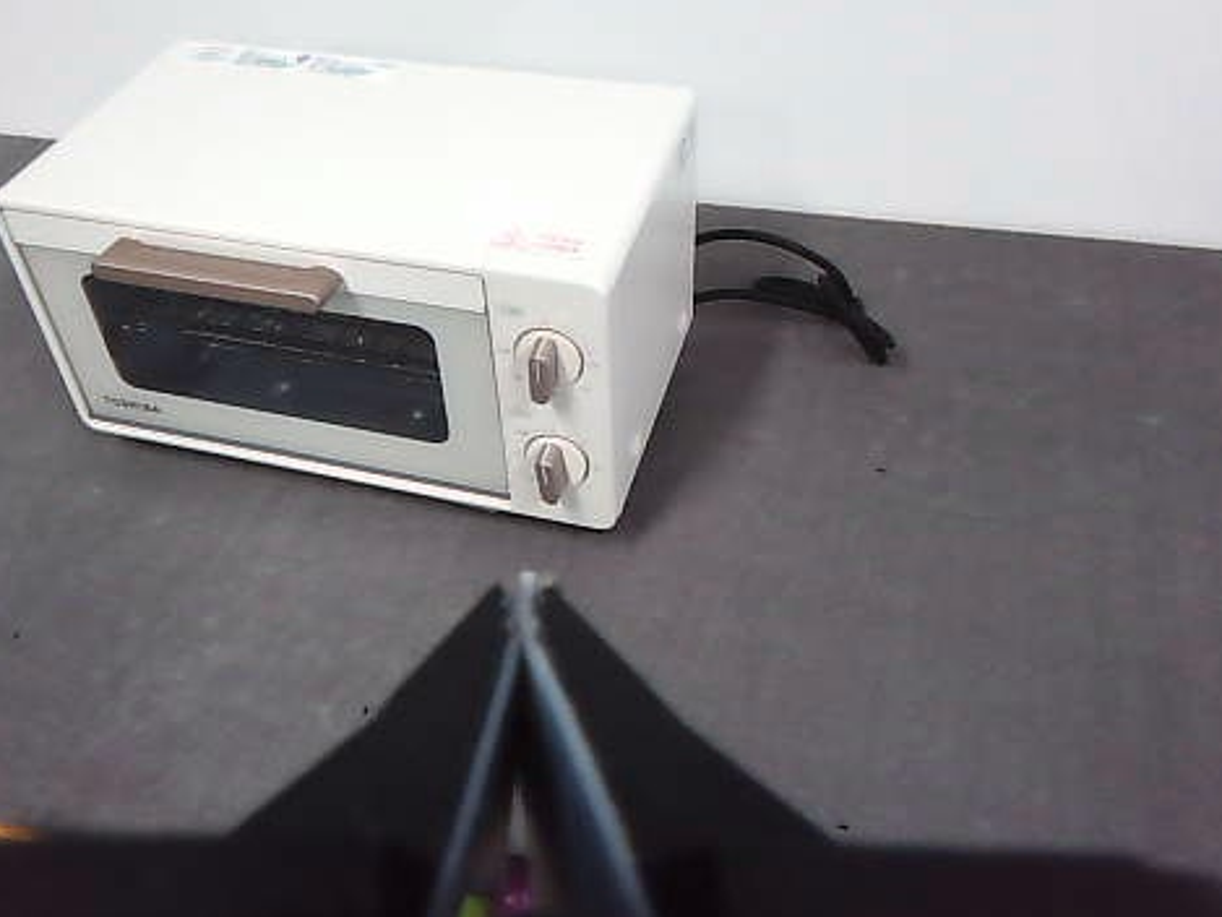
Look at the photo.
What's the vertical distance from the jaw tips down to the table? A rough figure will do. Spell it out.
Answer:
forty-three centimetres
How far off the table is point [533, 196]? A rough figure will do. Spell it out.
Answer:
twenty centimetres
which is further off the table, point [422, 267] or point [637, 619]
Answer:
point [422, 267]
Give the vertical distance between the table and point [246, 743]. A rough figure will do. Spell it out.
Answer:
zero centimetres
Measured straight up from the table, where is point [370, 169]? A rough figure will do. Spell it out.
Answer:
twenty centimetres
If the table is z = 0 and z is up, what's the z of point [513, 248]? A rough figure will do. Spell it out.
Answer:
twenty centimetres
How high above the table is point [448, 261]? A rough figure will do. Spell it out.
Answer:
twenty centimetres
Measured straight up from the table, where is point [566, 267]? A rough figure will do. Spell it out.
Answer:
twenty centimetres
